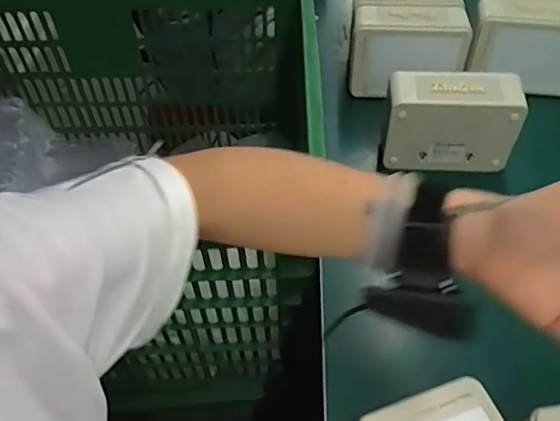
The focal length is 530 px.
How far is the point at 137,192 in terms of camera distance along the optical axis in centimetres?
31.9

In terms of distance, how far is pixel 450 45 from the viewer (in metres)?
0.621

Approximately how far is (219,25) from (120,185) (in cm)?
71.1

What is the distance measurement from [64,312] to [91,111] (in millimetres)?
755

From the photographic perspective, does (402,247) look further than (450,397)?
No

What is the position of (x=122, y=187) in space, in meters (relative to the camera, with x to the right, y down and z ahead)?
(-0.096, -0.014, 0.321)

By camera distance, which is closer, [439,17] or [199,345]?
[439,17]

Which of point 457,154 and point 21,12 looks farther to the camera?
point 21,12

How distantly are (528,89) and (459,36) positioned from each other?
12.1 cm

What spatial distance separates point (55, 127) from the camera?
3.198 ft

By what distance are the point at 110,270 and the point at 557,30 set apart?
581 mm

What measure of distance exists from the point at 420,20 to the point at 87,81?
56.4cm

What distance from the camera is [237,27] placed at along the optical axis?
966 mm

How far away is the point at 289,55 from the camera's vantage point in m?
0.838

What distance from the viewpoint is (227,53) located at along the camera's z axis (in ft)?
2.991

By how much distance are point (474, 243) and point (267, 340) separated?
16.97 inches

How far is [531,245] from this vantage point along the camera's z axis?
0.978 ft

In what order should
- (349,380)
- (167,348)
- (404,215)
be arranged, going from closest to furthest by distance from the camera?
(404,215), (349,380), (167,348)

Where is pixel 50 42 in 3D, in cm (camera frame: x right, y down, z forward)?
(-37.1, -27.2, 85.6)

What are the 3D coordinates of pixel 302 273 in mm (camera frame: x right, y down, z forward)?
(24, 67, 563)

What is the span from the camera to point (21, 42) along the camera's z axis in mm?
853

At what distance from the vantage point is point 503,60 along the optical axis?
0.639 metres

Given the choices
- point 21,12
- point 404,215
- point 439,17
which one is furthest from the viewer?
point 21,12
